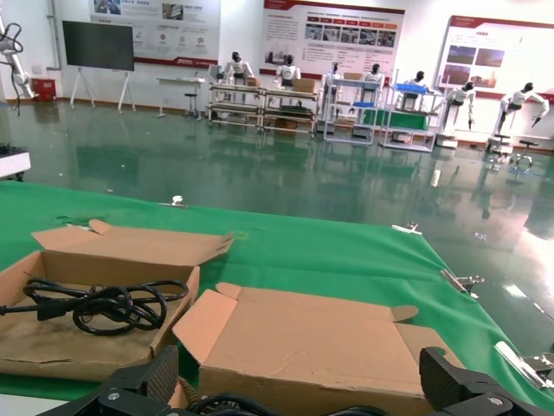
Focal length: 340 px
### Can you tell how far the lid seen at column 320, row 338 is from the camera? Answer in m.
0.42 m.

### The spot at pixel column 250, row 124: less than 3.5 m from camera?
No.

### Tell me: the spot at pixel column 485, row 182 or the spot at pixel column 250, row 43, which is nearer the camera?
The spot at pixel column 485, row 182.

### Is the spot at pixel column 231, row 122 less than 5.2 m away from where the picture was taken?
No.

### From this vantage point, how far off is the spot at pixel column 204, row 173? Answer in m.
3.95 m.

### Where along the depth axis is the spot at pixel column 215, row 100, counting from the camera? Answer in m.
6.18 m.

